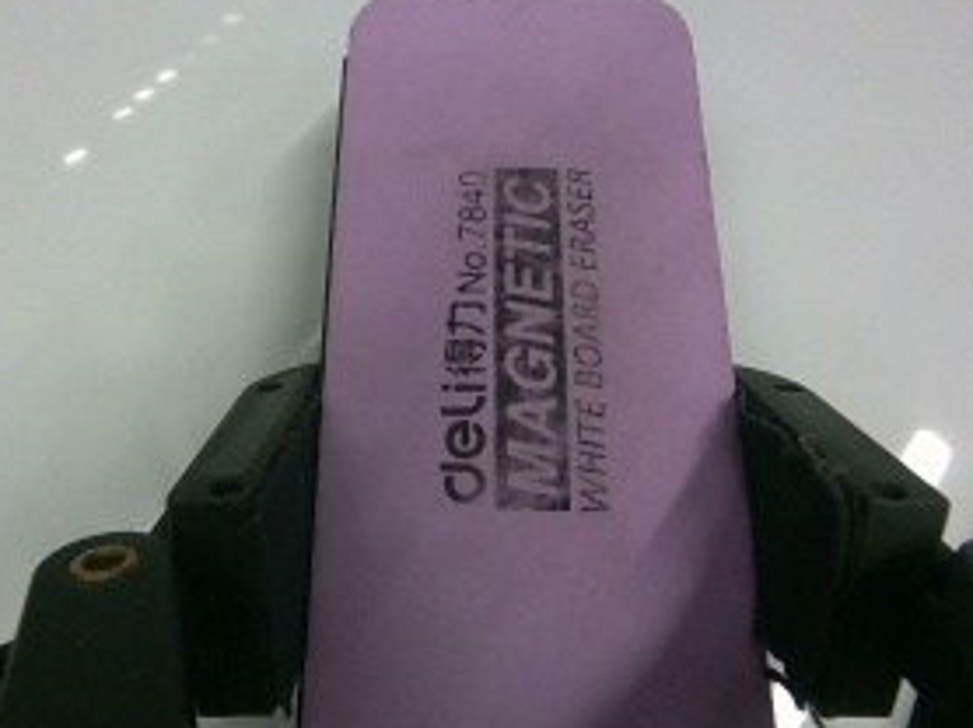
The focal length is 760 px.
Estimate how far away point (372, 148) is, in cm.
9.7
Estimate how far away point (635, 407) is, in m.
0.085
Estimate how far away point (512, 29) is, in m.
0.102
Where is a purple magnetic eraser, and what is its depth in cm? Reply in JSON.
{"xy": [537, 687], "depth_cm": 7.6}
